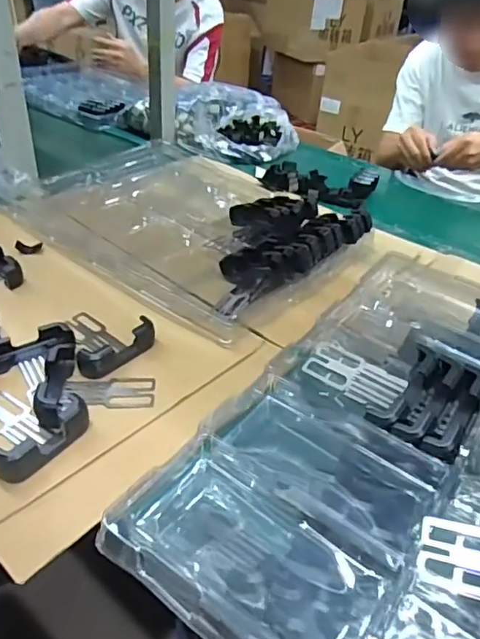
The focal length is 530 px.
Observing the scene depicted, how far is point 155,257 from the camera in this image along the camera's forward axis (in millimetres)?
787

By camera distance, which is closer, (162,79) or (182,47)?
(162,79)

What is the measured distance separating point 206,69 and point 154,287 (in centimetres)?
126.7

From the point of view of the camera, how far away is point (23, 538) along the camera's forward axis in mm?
436

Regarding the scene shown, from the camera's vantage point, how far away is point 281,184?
1.008 meters

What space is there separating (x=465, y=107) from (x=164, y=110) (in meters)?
0.756

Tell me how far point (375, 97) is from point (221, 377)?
2.110 metres

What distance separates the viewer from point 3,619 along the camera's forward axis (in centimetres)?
109.0

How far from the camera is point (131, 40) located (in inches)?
65.91

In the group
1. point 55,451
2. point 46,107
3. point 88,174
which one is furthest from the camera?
point 46,107

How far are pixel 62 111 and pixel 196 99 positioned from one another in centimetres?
35.4

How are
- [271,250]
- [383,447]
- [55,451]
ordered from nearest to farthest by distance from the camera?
[383,447], [55,451], [271,250]

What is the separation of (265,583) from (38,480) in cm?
23.2

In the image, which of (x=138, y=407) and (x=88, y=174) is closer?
(x=138, y=407)

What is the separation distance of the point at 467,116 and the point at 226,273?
0.938m

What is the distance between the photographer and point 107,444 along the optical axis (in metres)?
0.514

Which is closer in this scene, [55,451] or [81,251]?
[55,451]

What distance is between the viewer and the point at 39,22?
4.831 feet

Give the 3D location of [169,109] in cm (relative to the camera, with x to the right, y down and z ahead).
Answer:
(-14.8, -43.9, 110.8)

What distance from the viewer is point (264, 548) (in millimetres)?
396

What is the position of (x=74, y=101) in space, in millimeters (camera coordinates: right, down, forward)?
(-425, -559, 1360)

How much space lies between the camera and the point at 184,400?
57.5cm

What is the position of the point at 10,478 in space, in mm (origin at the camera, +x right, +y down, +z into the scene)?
(-204, 142, 469)
